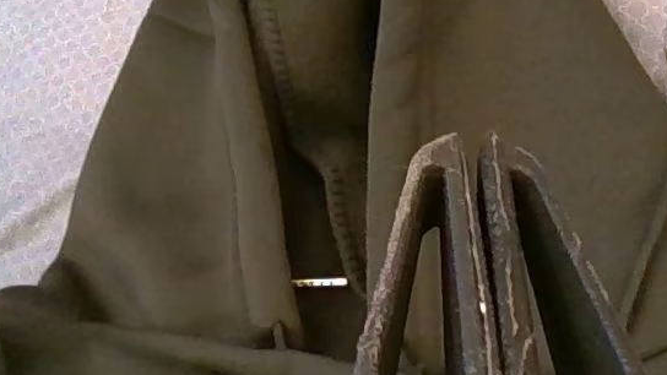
point 262,65 camera depth (millimeters)	282
point 470,12 depth value (millimeters)	276
far object point 646,211 vs point 275,150	point 275,150
point 28,245 depth value (millimeters)	341
distance from point 470,12 to point 619,103 (millimeters)	61
